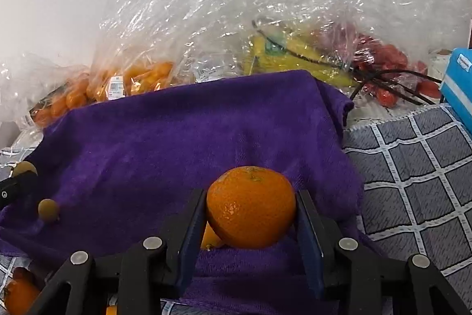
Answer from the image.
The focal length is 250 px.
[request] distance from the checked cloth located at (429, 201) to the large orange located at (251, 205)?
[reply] 14.2 cm
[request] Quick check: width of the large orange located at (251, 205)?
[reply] 3.9 cm
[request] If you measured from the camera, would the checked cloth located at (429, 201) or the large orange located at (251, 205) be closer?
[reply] the large orange
